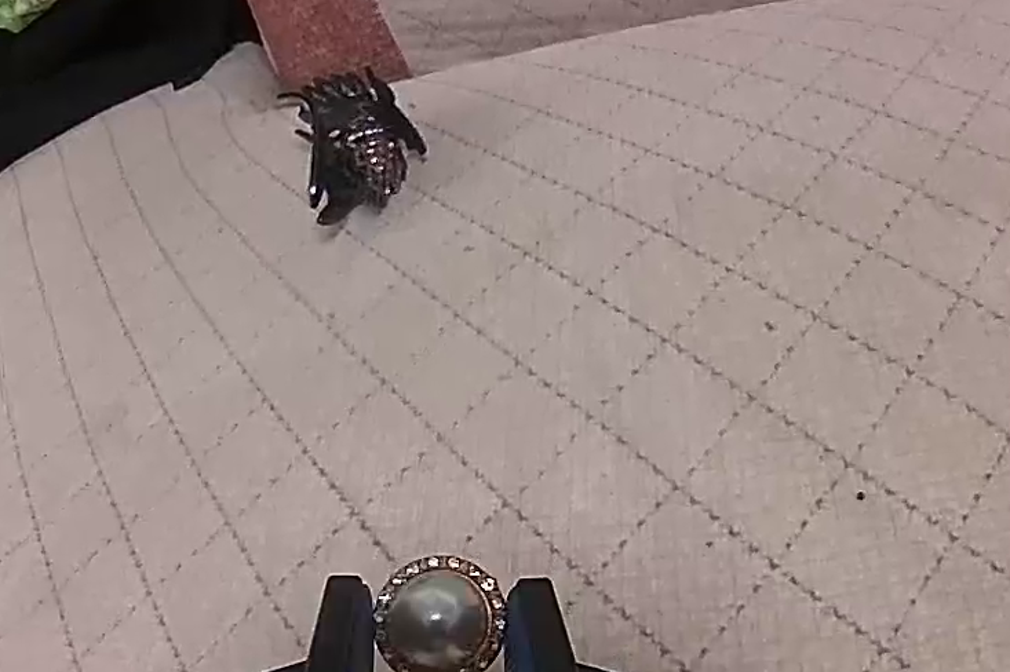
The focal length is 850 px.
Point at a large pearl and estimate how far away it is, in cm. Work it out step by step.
Position in the image: (440, 616)
Endpoints: (414, 666), (460, 574)
Size in the image = √((460 - 414)² + (666 - 574)²) = 103 px
True size ≈ 1.6 cm
Depth = focal length · true size / size in the image = 850 · 1.6 / 103 = 13.2 cm
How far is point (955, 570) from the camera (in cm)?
16.8
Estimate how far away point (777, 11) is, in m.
0.37
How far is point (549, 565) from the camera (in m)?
0.21
